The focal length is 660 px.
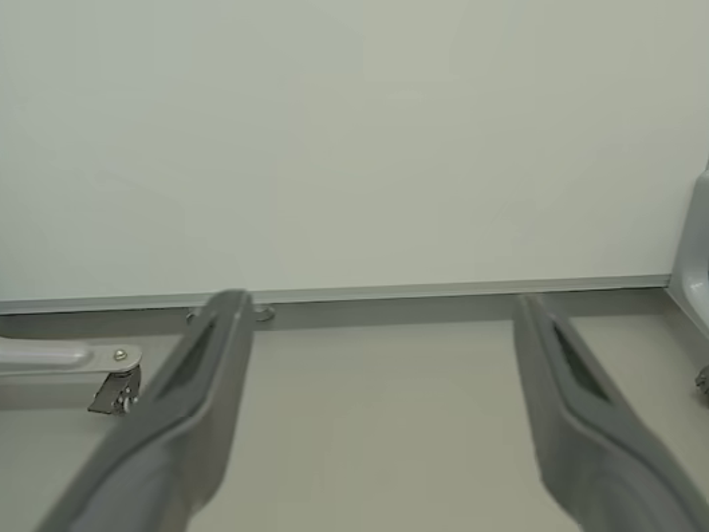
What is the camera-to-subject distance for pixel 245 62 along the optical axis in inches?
30.76

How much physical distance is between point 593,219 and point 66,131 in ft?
2.26

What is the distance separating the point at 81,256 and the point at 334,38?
44.1cm

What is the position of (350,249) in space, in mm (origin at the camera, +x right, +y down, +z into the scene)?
(-4, -21, 904)

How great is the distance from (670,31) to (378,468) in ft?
2.04

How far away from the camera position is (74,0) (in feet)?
2.44

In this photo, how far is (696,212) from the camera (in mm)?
896

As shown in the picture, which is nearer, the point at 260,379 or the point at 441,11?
the point at 441,11

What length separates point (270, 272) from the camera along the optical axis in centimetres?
91.6

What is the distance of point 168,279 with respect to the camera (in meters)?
0.91

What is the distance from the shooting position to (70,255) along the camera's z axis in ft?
2.91

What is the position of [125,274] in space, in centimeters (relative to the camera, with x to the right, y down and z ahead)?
(-31.4, 1.2, 90.5)

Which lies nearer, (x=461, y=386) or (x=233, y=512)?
(x=233, y=512)

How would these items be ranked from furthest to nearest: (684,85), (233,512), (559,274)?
(559,274) > (684,85) > (233,512)

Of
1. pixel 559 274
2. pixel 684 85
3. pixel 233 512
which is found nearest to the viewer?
pixel 233 512

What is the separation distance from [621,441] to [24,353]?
0.85 metres

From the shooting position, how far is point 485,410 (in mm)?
836

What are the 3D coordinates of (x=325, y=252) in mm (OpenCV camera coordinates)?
(-39, -17, 904)

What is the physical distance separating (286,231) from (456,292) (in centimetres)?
26.0

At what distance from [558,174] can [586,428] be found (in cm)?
82.9

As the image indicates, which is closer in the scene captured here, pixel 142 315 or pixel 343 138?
pixel 343 138

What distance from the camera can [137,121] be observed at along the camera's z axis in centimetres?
80.8

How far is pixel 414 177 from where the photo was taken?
85.8 centimetres
